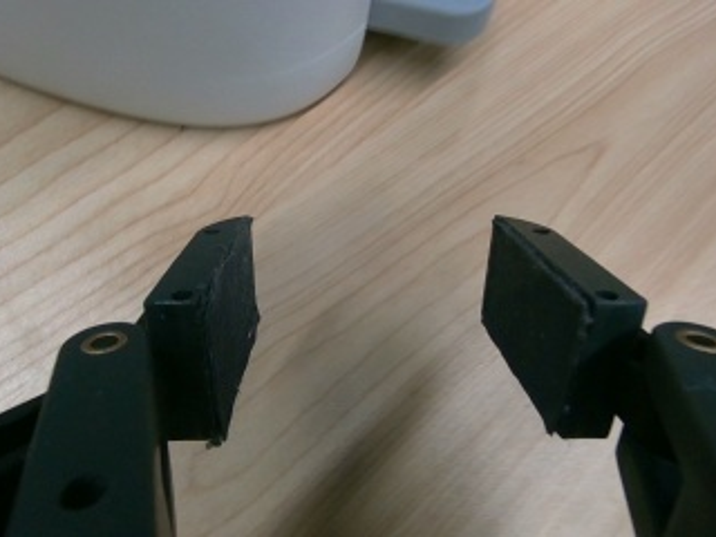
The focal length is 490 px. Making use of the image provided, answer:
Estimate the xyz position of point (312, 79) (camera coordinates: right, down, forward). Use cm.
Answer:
(-1.4, -5.5, 14.1)

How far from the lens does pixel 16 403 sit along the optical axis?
0.11m

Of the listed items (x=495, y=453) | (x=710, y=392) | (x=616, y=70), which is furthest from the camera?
(x=616, y=70)

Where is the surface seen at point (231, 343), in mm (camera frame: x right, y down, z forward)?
(-23, 13, 86)

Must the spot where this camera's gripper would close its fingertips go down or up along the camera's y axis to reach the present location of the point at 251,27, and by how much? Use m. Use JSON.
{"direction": "up", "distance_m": 0.055}

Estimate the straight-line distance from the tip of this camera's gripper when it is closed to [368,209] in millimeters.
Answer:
38

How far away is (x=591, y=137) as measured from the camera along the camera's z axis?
16.3cm

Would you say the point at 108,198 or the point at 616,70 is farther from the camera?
the point at 616,70

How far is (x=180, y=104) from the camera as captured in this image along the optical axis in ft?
0.45

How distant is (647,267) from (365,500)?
10.3 cm

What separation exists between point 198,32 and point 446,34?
7.1 cm

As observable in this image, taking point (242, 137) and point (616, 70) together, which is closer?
point (242, 137)

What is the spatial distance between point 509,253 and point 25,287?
0.12 m

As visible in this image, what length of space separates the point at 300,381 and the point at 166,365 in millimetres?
51

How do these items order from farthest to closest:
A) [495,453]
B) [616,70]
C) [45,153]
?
1. [616,70]
2. [45,153]
3. [495,453]

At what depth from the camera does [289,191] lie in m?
0.14

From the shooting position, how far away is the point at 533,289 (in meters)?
0.09

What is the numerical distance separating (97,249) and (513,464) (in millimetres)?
121

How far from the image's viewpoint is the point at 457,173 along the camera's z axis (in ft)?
0.50

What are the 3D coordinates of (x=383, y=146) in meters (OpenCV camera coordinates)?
(0.008, -0.038, 0.153)

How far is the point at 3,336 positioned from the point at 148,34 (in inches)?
3.33

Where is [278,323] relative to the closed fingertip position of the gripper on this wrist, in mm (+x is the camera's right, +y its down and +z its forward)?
(-21, 19, 19)

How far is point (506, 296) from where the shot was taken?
0.10 m

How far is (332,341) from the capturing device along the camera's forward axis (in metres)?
0.13

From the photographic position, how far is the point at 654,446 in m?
0.07

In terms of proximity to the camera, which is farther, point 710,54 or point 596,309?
point 710,54

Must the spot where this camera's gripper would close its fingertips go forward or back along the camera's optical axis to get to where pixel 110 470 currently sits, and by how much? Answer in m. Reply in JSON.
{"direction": "back", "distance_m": 0.058}
